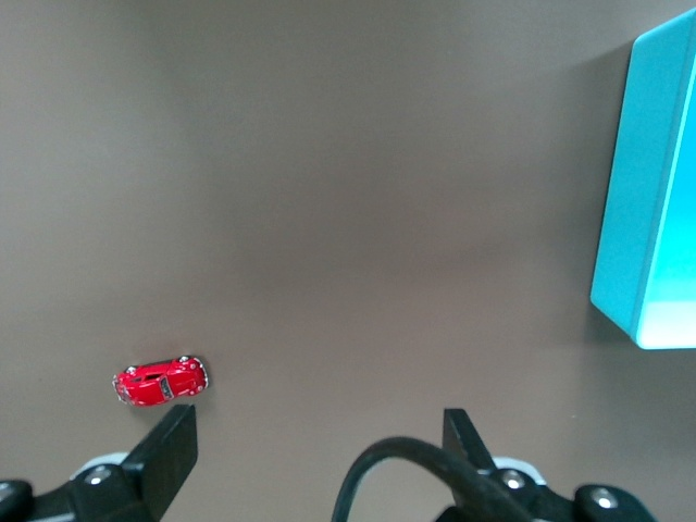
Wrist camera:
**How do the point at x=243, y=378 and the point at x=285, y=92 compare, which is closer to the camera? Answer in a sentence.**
The point at x=285, y=92 is nearer the lens.

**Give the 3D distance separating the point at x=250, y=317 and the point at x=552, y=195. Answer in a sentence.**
I'd say 34.5 cm.

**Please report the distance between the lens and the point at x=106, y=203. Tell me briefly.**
Approximately 42.3 cm.

